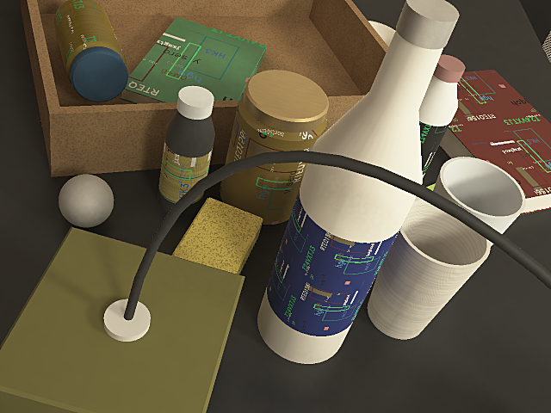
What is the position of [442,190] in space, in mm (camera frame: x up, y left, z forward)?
(14, -145, 566)

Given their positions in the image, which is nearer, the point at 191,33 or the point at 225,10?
the point at 191,33

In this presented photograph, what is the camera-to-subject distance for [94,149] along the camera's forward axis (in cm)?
61.6

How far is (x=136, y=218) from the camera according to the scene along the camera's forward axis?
0.608m

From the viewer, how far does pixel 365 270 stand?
1.506 ft

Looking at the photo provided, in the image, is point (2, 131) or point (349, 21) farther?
point (349, 21)

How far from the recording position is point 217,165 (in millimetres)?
685

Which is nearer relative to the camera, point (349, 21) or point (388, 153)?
point (388, 153)

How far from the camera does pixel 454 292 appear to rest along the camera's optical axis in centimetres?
52.5

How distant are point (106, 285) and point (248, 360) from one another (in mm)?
155

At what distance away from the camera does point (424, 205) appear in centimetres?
54.5

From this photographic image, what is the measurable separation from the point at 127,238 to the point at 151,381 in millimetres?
229

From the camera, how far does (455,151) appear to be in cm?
77.4

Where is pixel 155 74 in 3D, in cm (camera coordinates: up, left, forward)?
(15.0, 13.6, 74.4)

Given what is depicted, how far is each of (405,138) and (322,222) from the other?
0.258 ft

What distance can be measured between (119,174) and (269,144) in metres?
0.172

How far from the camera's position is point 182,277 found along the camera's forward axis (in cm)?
43.9
